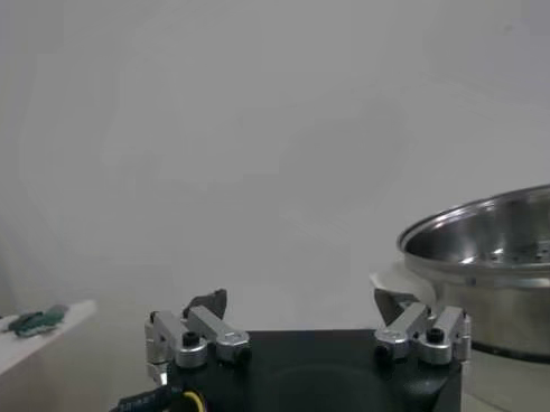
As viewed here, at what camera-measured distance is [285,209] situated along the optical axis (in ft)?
2.216

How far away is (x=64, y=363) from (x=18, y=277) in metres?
0.193

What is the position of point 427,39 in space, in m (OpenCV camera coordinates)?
(0.263, -0.287, 0.628)

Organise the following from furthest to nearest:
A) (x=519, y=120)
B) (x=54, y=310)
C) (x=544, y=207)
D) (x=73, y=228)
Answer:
1. (x=73, y=228)
2. (x=519, y=120)
3. (x=54, y=310)
4. (x=544, y=207)

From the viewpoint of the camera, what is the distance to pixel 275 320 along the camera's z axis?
70.0 centimetres

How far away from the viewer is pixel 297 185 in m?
0.669

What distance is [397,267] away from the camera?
388mm

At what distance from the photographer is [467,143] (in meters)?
0.636

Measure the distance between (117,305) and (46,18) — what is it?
549mm

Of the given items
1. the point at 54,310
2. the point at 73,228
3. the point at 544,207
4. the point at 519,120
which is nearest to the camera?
the point at 544,207

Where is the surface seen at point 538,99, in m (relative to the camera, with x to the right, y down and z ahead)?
(0.451, -0.183, 0.617)

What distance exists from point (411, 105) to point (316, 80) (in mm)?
173

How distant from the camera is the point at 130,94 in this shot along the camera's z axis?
67.7 cm

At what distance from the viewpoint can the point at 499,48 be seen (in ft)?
2.026

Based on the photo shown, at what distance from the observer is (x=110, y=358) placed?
0.727 metres

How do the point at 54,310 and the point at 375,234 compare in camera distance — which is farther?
the point at 375,234

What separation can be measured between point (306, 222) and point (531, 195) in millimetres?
348

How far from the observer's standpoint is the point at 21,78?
0.690 meters

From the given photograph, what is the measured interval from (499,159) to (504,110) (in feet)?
0.277

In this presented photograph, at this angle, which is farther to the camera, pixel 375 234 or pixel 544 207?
pixel 375 234

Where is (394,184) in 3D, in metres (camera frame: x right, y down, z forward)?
(0.215, -0.039, 0.655)

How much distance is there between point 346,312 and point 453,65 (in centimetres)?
48.0
